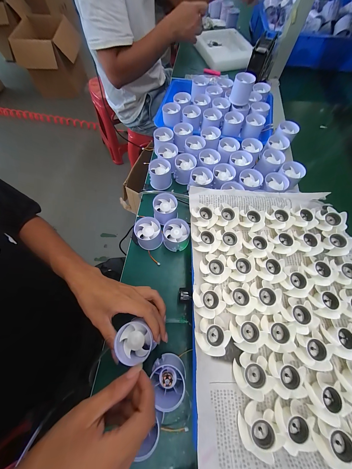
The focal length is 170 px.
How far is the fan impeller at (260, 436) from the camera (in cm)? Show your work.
Opposite edges: (248, 403), (273, 464)
Actual size: about 7.2 cm
Apparent size = sqrt((273 - 248)^2 + (464 - 403)^2) = 66 px
Distance = focal length * actual size / apparent size = 170 * 7.2 / 66 = 18.5 cm
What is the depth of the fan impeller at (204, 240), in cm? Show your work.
Opposite edges: (191, 240), (220, 240)
Actual size: about 4.7 cm
Apparent size = 220 - 191 = 29 px
Distance = focal length * actual size / apparent size = 170 * 4.7 / 29 = 27.6 cm
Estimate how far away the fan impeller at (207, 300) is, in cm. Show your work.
Opposite edges: (209, 283), (209, 319)
Actual size: about 4.9 cm
Apparent size = 319 - 283 = 36 px
Distance = focal length * actual size / apparent size = 170 * 4.9 / 36 = 23.1 cm
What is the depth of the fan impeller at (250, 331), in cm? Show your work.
Opposite edges: (253, 314), (253, 354)
Actual size: about 5.2 cm
Apparent size = 354 - 314 = 40 px
Distance = focal length * actual size / apparent size = 170 * 5.2 / 40 = 22.1 cm
